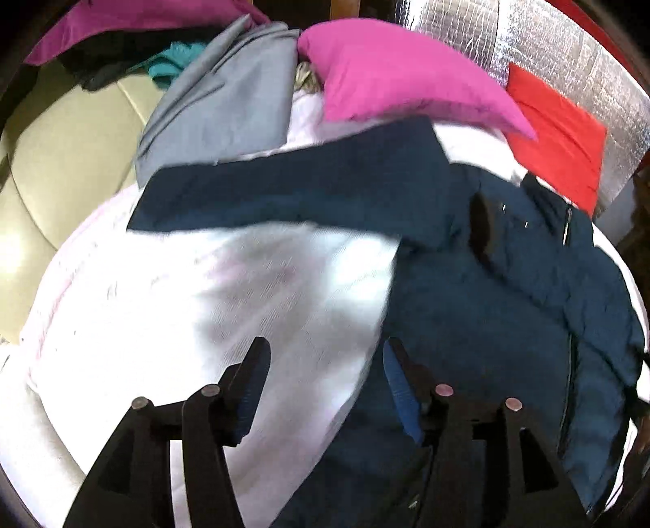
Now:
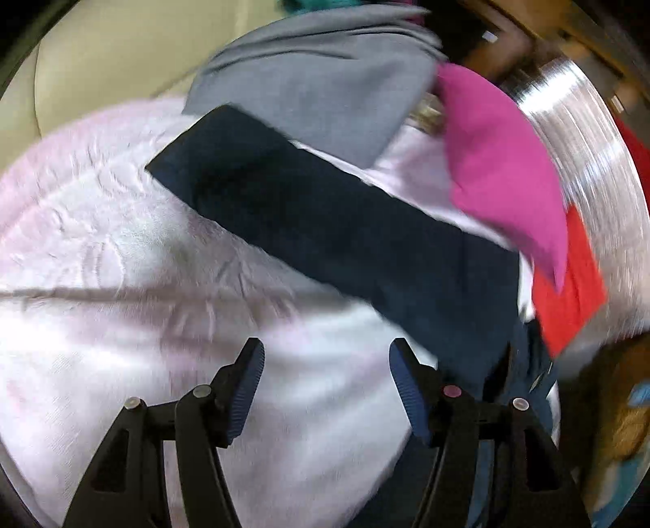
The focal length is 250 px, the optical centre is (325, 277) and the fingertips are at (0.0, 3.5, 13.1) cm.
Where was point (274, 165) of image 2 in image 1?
[194, 183]
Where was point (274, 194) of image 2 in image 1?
[202, 196]
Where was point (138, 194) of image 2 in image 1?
[129, 244]
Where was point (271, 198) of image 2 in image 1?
[202, 199]
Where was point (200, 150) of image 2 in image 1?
[151, 201]
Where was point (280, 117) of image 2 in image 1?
[195, 154]
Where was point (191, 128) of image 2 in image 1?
[144, 193]
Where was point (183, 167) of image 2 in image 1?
[147, 215]
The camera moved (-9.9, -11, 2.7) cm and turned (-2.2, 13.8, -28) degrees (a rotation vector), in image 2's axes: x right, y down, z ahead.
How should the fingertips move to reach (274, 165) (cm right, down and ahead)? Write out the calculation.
In image 1: (194, 183)
Lens distortion: too large to triangulate
Estimated depth ≈ 19.8 cm
Right of the camera ≈ -4.4 cm
Down from the camera ≈ -9.7 cm
Offset = (right, down, depth) - fingertips = (-4.4, -9.7, 19.8) - (0.0, 3.5, 13.1) = (-4.4, -13.2, 6.7) cm
Between the fingers? no
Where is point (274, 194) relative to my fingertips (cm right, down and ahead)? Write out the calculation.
In image 1: (202, 196)
Lens distortion: too large to triangulate
Estimated depth ≈ 18.6 cm
Right of the camera ≈ -4.0 cm
Down from the camera ≈ -6.6 cm
Offset = (right, down, depth) - fingertips = (-4.0, -6.6, 18.6) - (0.0, 3.5, 13.1) = (-4.0, -10.1, 5.5) cm
Between the fingers? no
